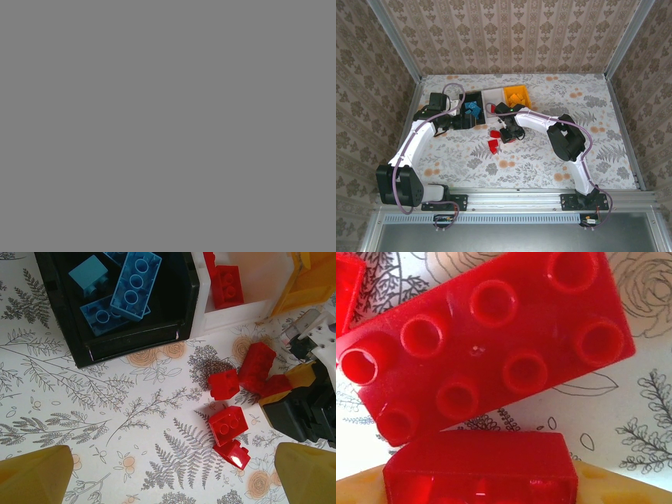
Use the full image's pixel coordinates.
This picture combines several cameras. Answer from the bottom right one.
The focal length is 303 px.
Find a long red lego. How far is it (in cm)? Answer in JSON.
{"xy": [487, 345], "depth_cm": 6.6}
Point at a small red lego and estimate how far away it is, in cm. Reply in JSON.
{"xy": [480, 466], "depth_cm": 7.6}
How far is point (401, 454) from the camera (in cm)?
8.2
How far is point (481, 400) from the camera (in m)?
0.071
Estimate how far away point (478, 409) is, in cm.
7.2
